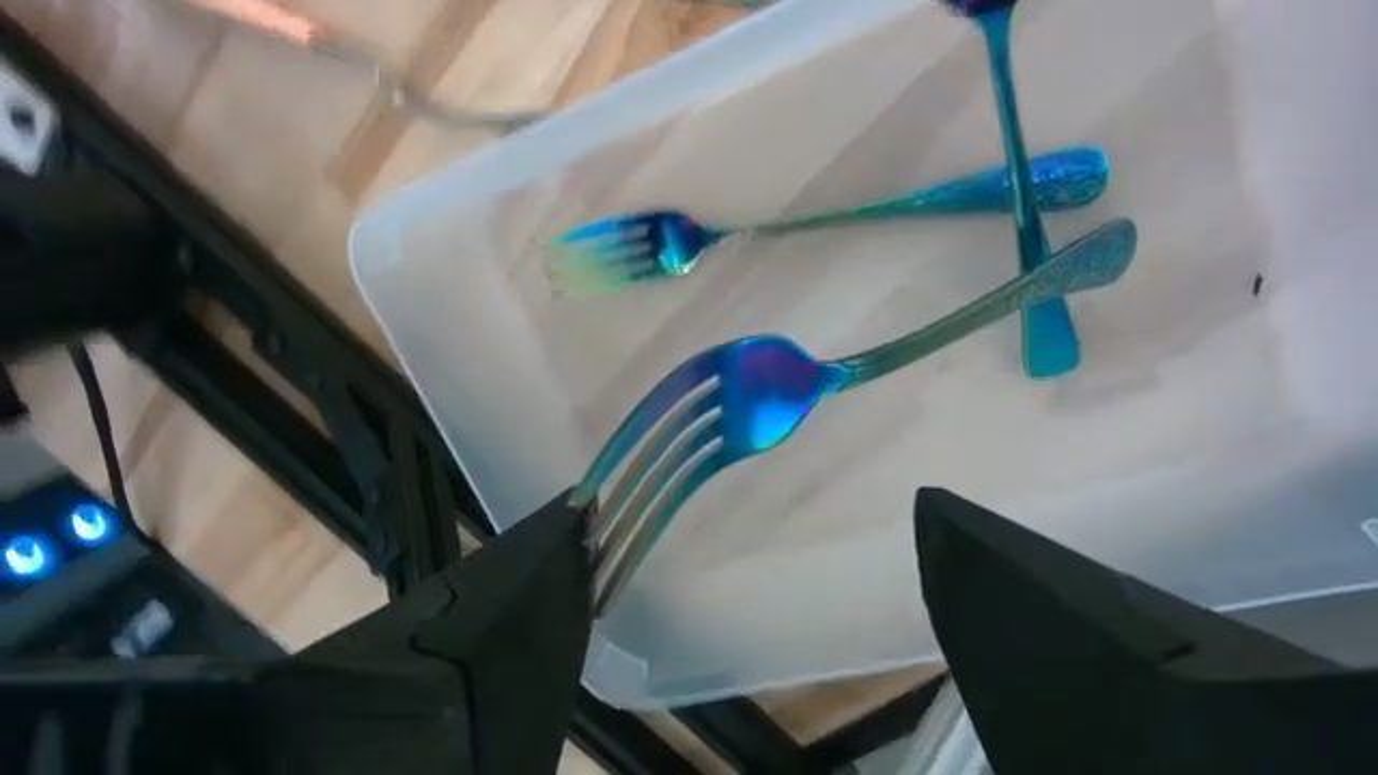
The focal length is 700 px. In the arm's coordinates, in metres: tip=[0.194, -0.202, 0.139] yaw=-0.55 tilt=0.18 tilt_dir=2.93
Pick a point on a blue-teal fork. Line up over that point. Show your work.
Blue-teal fork: pixel (1049, 334)
Spot straight below the gripper: (797, 280)
Error right in the picture ≈ 0.086 m
Error up in the picture ≈ -0.014 m
Picture right, in the arm's axes = (cos(yaw), sin(yaw)) = (cos(-0.55), sin(-0.55)) = (0.853, -0.523)
Picture up, in the arm's axes = (-sin(yaw), cos(yaw)) = (0.523, 0.853)
Move = error right · picture right + error up · picture up = 0.086 · (0.853, -0.523) + (-0.014) · (0.523, 0.853) = (0.066, -0.057) m
New position = tip + move = (0.194, -0.202) + (0.066, -0.057) = (0.260, -0.259) m
Length of the move = √(0.066² + (-0.057)²) = 0.087 m
Lined up before moving (within 0.02 m)? 0.087 ≥ 0.02, so no
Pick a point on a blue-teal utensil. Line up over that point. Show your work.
Blue-teal utensil: pixel (634, 248)
Spot straight below the gripper: (797, 280)
Error right in the picture ≈ -0.058 m
Error up in the picture ≈ 0.009 m
Picture right, in the arm's axes = (cos(yaw), sin(yaw)) = (cos(-0.55), sin(-0.55)) = (0.853, -0.523)
Picture up, in the arm's axes = (-sin(yaw), cos(yaw)) = (0.523, 0.853)
Move = error right · picture right + error up · picture up = -0.058 · (0.853, -0.523) + 0.009 · (0.523, 0.853) = (-0.045, 0.038) m
New position = tip + move = (0.194, -0.202) + (-0.045, 0.038) = (0.149, -0.164) m
Length of the move = √((-0.045)² + 0.038²) = 0.059 m
Lined up before moving (within 0.02 m)? 0.059 ≥ 0.02, so no
